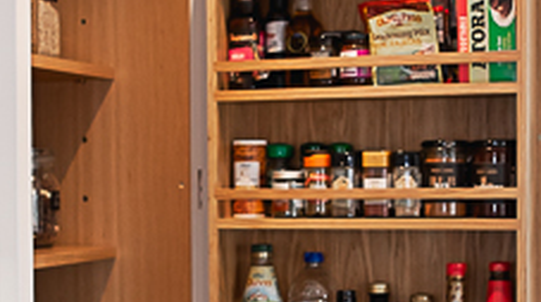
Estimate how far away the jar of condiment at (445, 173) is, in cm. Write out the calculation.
Opposite edges: (444, 139), (446, 217)
True span: about 12.3 cm
Apparent span = sqrt((446 - 444)^2 + (217 - 139)^2) = 78 px
Focal length: about 1310 px
Depth = focal length * true span / apparent span = 1310 * 12.3 / 78 = 206.6 cm
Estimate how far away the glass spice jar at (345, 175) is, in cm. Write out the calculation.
Opposite edges: (344, 142), (343, 218)
True span: about 12.5 cm
Apparent span = sqrt((344 - 343)^2 + (218 - 142)^2) = 76 px
Depth = focal length * true span / apparent span = 1310 * 12.5 / 76 = 215.5 cm
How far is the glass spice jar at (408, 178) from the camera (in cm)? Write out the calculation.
Opposite edges: (407, 150), (407, 217)
True span: about 10.9 cm
Apparent span = 217 - 150 = 67 px
Depth = focal length * true span / apparent span = 1310 * 10.9 / 67 = 213.1 cm
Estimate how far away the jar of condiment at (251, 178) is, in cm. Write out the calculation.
Opposite edges: (249, 139), (249, 215)
True span: about 12.6 cm
Apparent span = 215 - 139 = 76 px
Depth = focal length * true span / apparent span = 1310 * 12.6 / 76 = 217.2 cm
